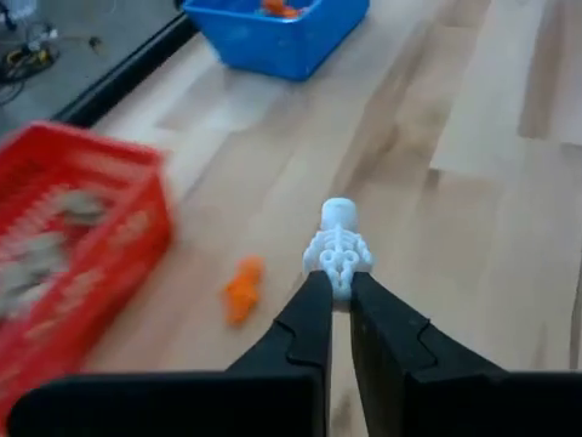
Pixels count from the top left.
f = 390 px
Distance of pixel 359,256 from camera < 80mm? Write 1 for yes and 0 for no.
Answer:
0
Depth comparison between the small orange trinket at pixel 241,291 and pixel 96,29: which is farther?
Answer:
Pixel 96,29 is farther.
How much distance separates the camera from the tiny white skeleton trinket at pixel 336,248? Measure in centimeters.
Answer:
The camera is 10.6cm from the tiny white skeleton trinket at pixel 336,248.
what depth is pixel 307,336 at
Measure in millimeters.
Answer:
That's 69mm.
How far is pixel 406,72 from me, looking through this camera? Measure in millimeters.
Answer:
About 307mm from the camera.
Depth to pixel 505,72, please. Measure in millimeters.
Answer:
Roughly 287mm.
